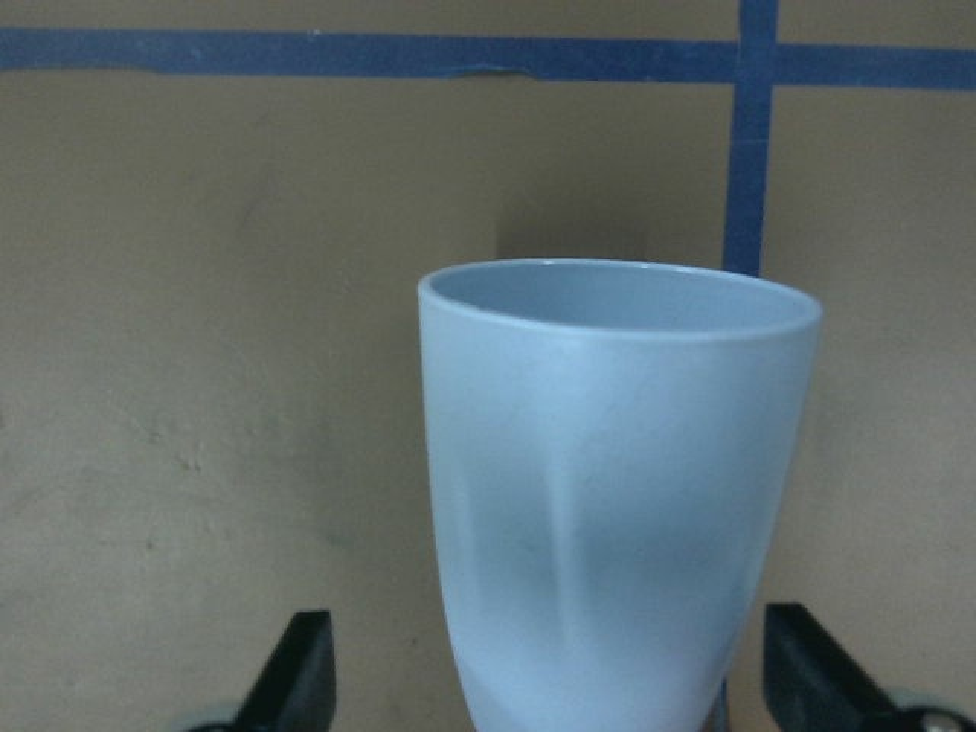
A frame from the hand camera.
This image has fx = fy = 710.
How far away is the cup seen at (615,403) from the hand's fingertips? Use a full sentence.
The gap from the gripper tips to the cup seen at (615,403) is around 7.3 centimeters.
